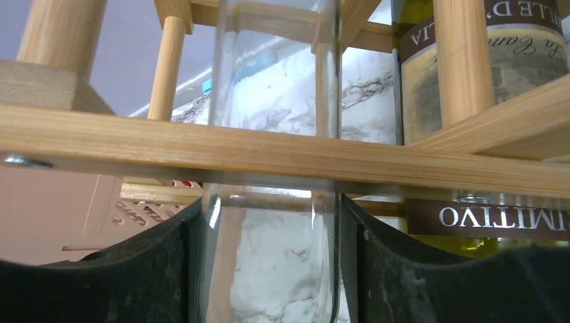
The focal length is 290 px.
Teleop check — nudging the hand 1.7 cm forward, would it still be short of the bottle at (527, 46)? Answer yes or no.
Yes

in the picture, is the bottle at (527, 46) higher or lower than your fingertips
In the picture, the bottle at (527, 46) appears higher than the fingertips.

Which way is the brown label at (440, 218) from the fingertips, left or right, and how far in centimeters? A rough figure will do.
Maybe 7 cm right.

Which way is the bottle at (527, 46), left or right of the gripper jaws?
From what I can see, right.

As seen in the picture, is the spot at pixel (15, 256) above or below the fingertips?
The spot at pixel (15, 256) appears below the fingertips in the picture.

